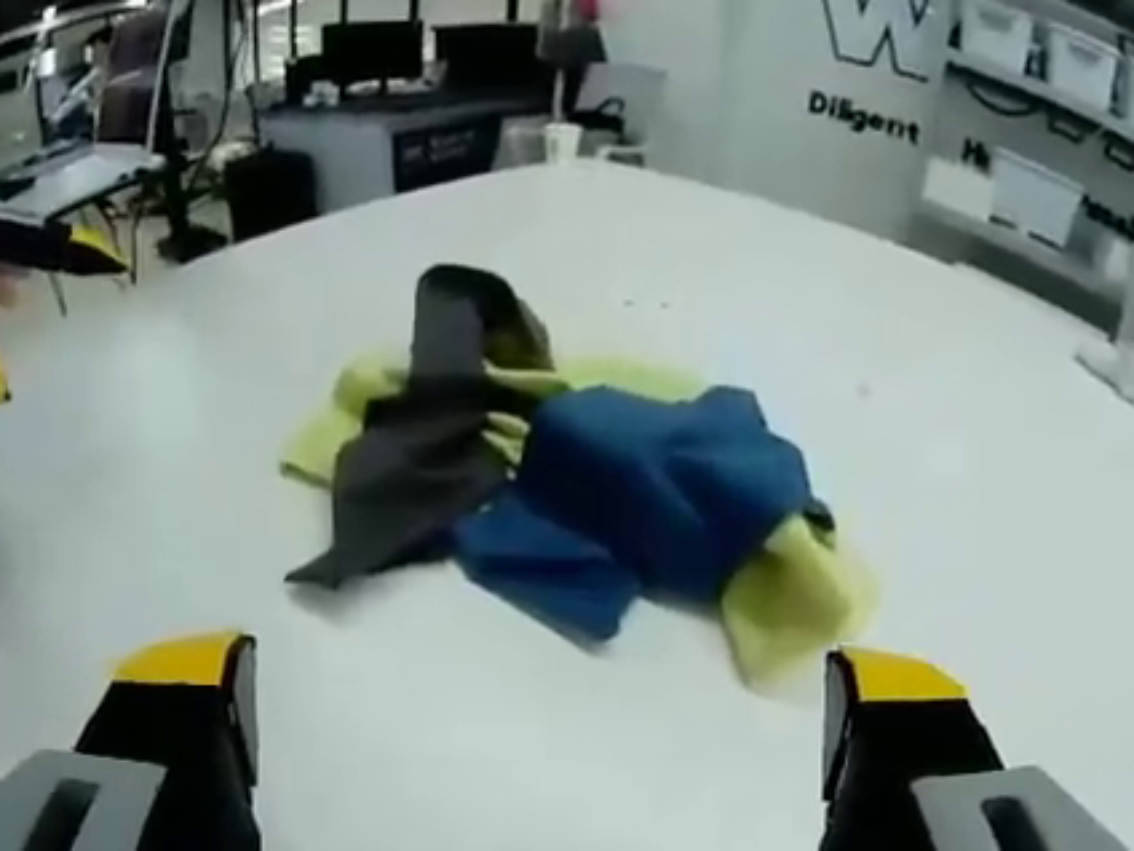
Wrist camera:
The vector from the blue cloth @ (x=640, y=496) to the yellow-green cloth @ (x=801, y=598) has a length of 8.7cm.
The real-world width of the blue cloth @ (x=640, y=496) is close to 12.6cm.
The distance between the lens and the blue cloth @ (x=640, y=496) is 25.5cm.
